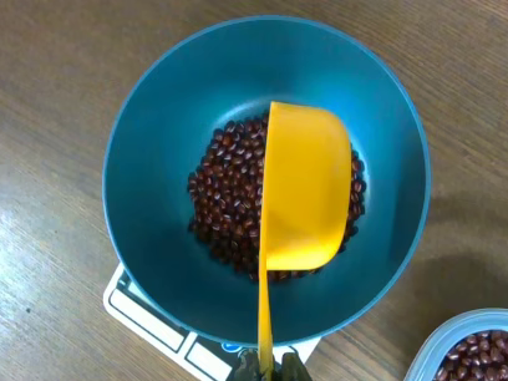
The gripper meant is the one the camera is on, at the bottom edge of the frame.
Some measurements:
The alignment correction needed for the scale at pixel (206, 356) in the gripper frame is 51 millimetres to the left and 138 millimetres down.
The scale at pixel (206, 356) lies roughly 213 millimetres from the fingertips.
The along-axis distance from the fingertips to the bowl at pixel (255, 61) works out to 184 millimetres.
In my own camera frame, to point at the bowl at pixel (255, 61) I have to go up.
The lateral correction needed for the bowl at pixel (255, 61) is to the left.
